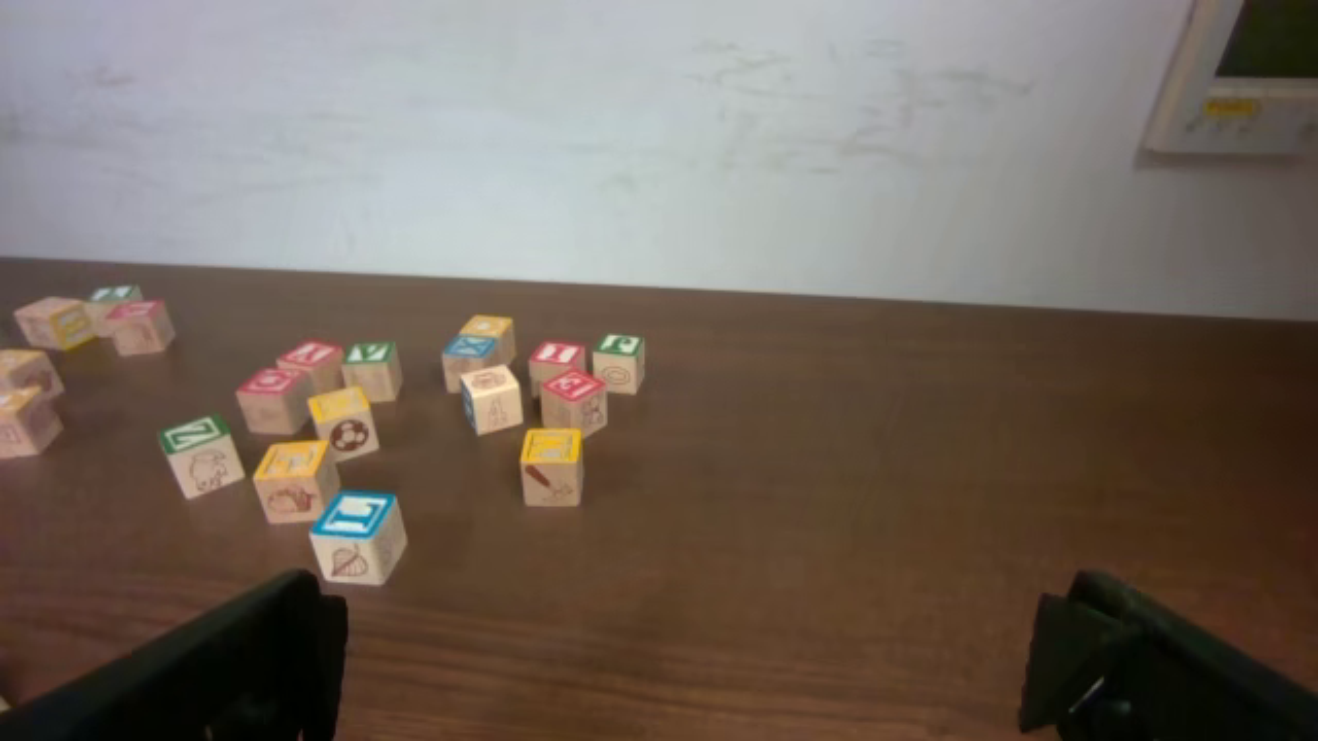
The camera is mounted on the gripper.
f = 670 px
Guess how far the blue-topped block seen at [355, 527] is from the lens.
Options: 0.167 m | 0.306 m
0.306 m
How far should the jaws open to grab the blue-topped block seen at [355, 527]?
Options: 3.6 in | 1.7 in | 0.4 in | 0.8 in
1.7 in
